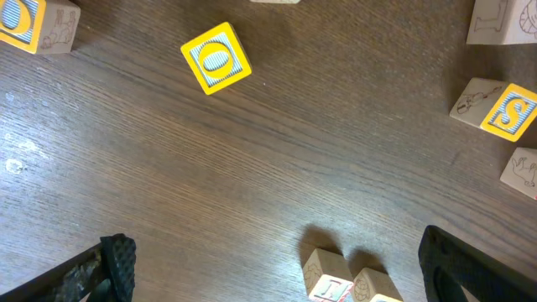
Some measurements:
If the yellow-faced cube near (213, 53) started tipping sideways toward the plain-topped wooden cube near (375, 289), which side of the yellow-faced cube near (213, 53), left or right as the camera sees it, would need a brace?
Right.
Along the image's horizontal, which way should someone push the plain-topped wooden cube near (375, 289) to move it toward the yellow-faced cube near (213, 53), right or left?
Left.
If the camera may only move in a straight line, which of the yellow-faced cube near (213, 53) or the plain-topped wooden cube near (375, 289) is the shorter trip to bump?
The yellow-faced cube.
